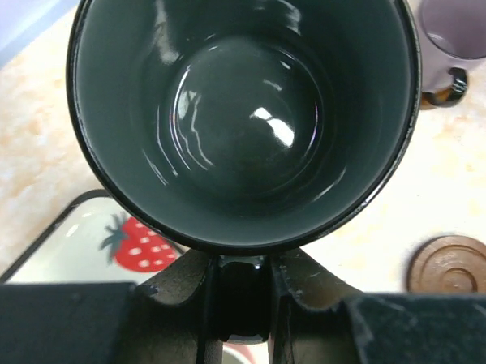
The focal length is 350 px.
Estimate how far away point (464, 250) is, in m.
0.381
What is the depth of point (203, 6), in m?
0.116
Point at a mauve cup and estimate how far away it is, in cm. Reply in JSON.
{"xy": [463, 12], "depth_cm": 36.7}
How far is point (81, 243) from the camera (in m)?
0.385
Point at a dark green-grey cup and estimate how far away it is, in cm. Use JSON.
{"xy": [243, 83], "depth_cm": 13.2}
